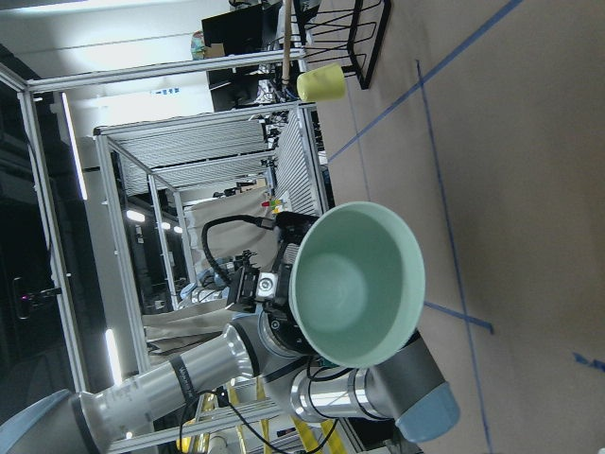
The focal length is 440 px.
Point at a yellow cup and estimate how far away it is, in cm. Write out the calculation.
Position in the image: (322, 84)
Edges: (296, 87), (344, 79)
Apparent span = sqrt((344 - 296)^2 + (87 - 79)^2) = 49 px
Real span: about 9.9 cm
Distance from the camera = focal length * real span / apparent span = 440 * 9.9 / 49 = 88.9 cm
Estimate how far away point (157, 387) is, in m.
0.646
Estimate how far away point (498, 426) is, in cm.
68.8
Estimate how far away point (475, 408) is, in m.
0.757
